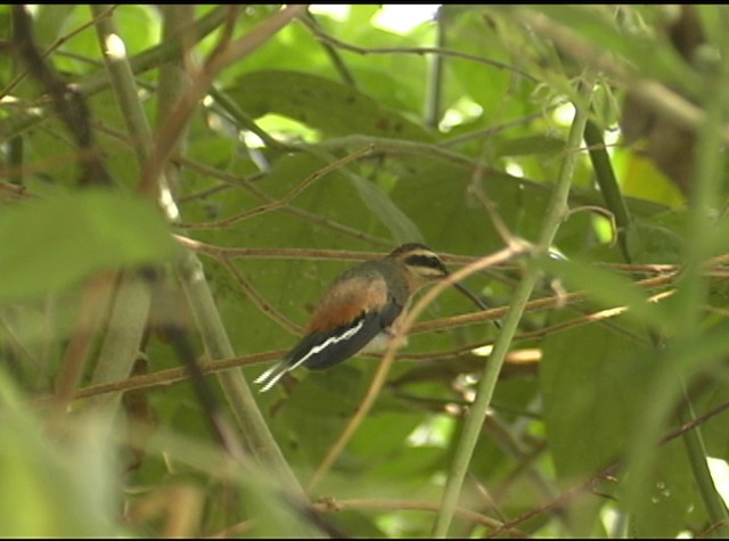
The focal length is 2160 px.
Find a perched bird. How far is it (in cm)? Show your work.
Pixel: (362, 310)
Edge pixels: (262, 385), (435, 253)
Size in the image = sqrt((435 - 262)^2 + (385 - 253)^2) = 218 px
Physical size: about 9.9 cm
Depth = focal length * physical size / size in the image = 2160 * 9.9 / 218 = 98.1 cm
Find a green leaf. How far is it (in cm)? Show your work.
Pixel: (321, 104)
Edge pixels: (230, 88), (431, 136)
Size in the image = sqrt((431 - 230)^2 + (136 - 88)^2) = 207 px
Physical size: about 10.5 cm
Depth = focal length * physical size / size in the image = 2160 * 10.5 / 207 = 109.6 cm
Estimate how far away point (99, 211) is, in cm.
53.8
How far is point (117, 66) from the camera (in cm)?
84.4
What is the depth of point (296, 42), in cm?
131.8
